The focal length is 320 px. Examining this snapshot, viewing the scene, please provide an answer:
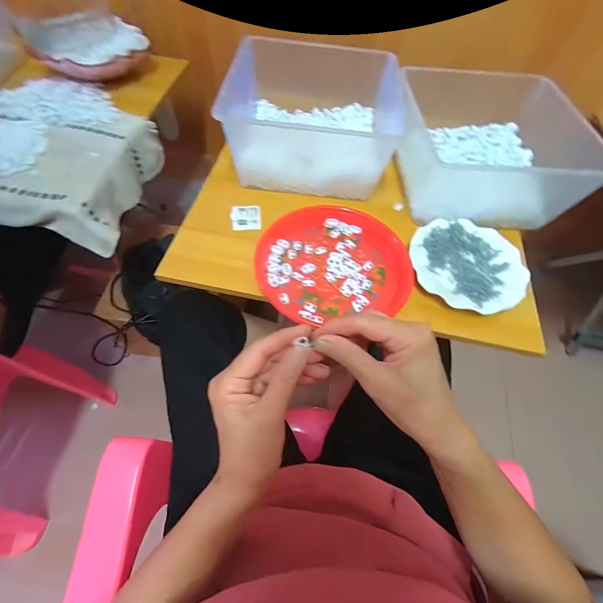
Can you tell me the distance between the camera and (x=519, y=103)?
2.052 feet

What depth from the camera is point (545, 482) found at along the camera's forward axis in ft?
3.306

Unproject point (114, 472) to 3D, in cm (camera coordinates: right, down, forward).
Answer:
(-20.6, 18.8, 34.9)

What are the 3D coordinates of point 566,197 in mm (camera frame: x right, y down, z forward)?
(439, -173, 525)

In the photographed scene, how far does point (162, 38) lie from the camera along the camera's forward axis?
0.822m

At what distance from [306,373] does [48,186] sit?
0.595m

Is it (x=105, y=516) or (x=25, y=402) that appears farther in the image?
(x=25, y=402)

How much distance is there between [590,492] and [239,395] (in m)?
1.231

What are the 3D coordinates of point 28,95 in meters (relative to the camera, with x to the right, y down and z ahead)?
(-0.550, -0.415, 0.639)

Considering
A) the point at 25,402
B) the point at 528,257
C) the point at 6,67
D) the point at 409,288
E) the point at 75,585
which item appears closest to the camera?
the point at 75,585

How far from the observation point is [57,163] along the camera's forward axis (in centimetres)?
58.6

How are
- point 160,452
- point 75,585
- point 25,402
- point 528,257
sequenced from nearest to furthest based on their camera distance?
point 75,585 < point 160,452 < point 25,402 < point 528,257

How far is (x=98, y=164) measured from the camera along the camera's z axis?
0.603 m

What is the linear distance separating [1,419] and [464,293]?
3.579ft

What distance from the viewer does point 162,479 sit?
40.8cm

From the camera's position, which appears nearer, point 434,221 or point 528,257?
point 434,221

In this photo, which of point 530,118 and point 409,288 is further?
point 530,118

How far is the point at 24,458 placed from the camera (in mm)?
790

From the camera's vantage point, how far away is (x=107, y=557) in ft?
1.051

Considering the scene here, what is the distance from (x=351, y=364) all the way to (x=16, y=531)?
87.3cm

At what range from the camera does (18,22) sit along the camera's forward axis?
590 millimetres

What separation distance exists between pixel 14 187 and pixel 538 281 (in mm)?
1527

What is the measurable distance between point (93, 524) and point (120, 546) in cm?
3.6
